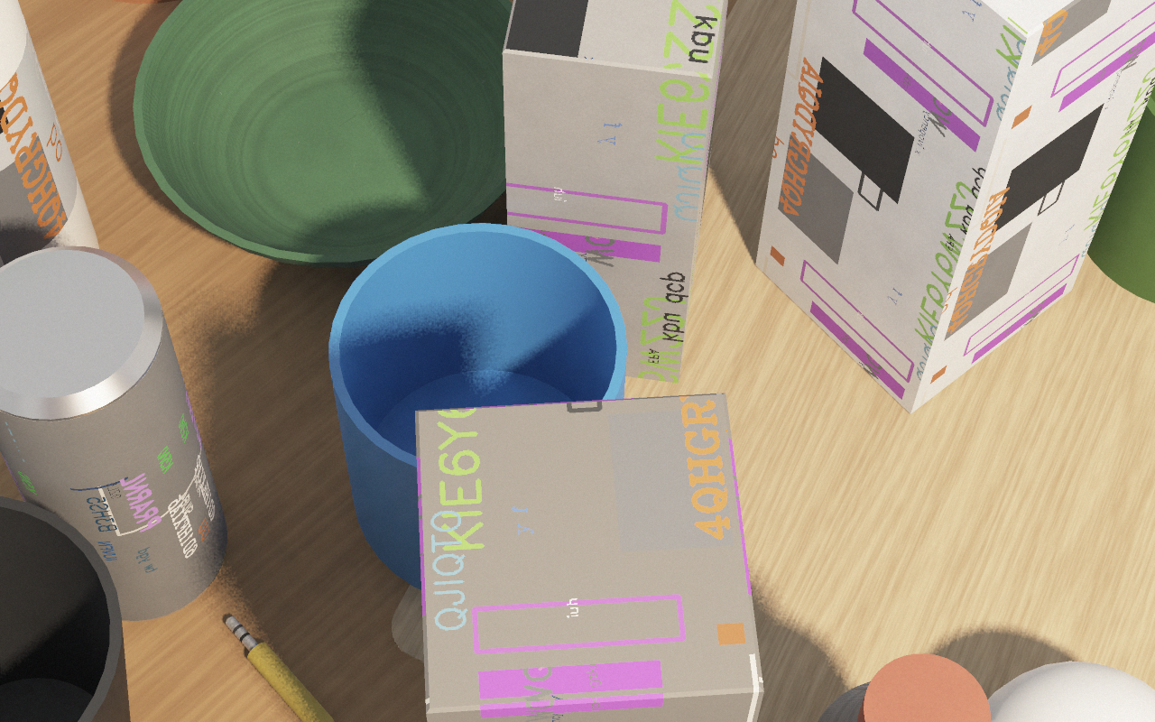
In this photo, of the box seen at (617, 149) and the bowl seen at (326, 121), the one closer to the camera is the box.
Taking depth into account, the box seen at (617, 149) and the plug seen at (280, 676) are 188mm apart.
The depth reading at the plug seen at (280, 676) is 611mm.
